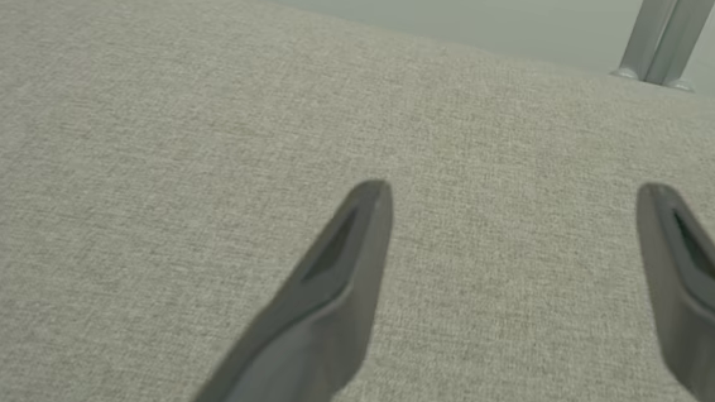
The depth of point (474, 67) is thirty-six centimetres.
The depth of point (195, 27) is thirty-six centimetres.
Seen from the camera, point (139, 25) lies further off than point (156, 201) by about eleven centimetres.
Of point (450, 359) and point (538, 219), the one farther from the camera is point (538, 219).
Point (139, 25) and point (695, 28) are fifty-five centimetres apart.
